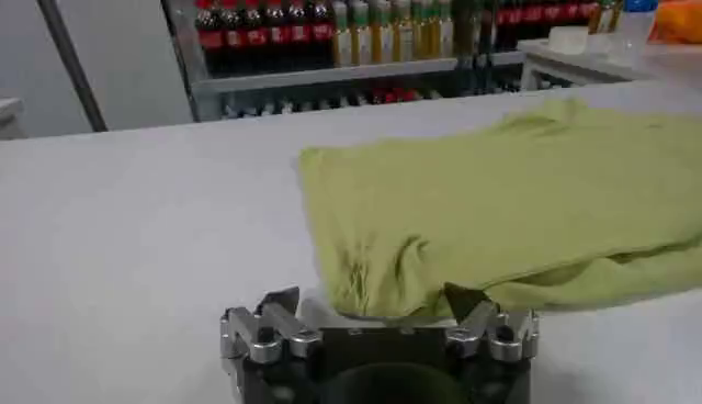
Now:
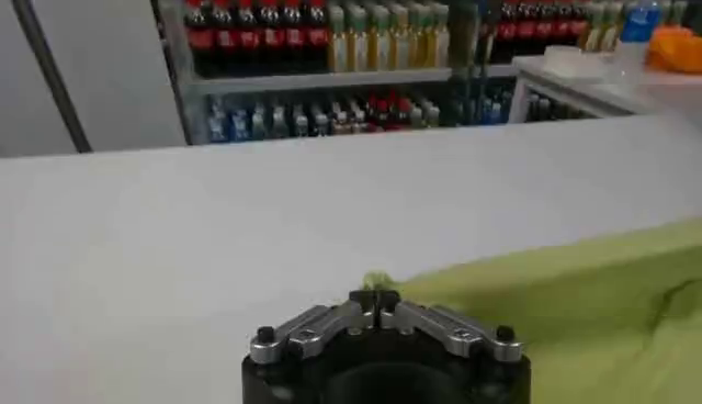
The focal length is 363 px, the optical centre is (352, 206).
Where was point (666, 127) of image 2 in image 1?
[666, 89]
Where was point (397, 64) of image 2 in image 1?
[402, 55]
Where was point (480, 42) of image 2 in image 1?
[484, 30]
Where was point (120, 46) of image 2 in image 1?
[141, 55]
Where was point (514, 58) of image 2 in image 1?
[519, 43]
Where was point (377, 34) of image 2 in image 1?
[380, 27]
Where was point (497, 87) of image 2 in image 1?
[506, 76]
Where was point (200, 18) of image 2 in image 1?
[209, 20]
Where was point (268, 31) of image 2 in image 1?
[273, 29]
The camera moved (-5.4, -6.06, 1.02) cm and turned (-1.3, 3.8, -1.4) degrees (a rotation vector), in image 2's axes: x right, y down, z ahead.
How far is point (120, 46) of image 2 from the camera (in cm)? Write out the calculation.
Same point in image 1: (141, 55)
Lens distortion: small
With the camera's turn undone = (141, 55) rotated by (1.3, -3.8, 1.4) degrees = (109, 33)
Shift in y = 33 - 46 = -13 px
Pixels from centre = 33 - 206 = -173 px
Depth = (focal length * move down - pixels from centre * move ahead) / shift = (363 * (-6.06) - (-173) * 1.02) / (-13) = (-2199.78 - (-176.46)) / (-13) = -2023.32 / (-13) = 155.6 cm
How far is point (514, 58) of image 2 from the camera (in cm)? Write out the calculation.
Same point in image 1: (519, 43)
Lens distortion: small
With the camera's turn undone = (519, 43) rotated by (1.3, -3.8, 1.4) degrees = (496, 42)
Shift in x = 496 - 514 = -18 px
Pixels from centre = 496 - 352 = 144 px
Depth = (focal length * move right - pixels from centre * move ahead) / shift = (363 * (-5.4) - 144 * 1.02) / (-18) = (-1960.2 - 146.88) / (-18) = -2107.08 / (-18) = 117.1 cm
